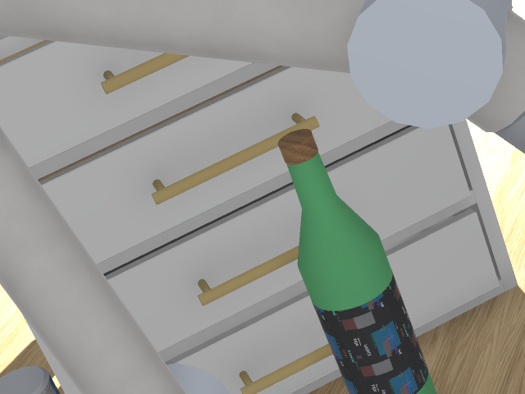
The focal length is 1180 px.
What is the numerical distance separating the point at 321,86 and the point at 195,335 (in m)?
0.27

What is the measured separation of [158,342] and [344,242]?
0.22 m

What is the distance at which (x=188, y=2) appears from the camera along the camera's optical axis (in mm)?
750

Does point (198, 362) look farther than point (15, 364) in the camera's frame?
No

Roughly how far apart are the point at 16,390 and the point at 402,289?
0.40 meters

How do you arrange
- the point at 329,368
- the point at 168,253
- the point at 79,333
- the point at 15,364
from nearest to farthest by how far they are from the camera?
the point at 79,333
the point at 168,253
the point at 329,368
the point at 15,364

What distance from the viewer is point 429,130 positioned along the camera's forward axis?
1.12 m

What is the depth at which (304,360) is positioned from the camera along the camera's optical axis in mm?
1120

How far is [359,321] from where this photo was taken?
40.01 inches

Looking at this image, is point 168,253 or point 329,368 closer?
point 168,253

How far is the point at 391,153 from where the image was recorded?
1113 millimetres

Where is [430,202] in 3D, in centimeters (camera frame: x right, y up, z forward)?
(16.3, -0.5, 114.3)

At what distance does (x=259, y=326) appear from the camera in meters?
1.13

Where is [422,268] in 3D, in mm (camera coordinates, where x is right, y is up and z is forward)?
(158, -70, 1165)

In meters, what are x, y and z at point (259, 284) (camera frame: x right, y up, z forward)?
(-0.003, -0.083, 1.117)

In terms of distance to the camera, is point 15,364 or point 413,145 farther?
point 15,364

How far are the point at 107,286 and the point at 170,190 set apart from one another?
0.358 feet

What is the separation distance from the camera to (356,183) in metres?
1.11

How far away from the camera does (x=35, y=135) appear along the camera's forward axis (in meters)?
1.00

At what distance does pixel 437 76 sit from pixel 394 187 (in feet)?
1.39

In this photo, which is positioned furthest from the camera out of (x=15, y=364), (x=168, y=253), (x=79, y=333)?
(x=15, y=364)

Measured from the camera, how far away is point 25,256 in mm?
914

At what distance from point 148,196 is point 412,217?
26.4cm
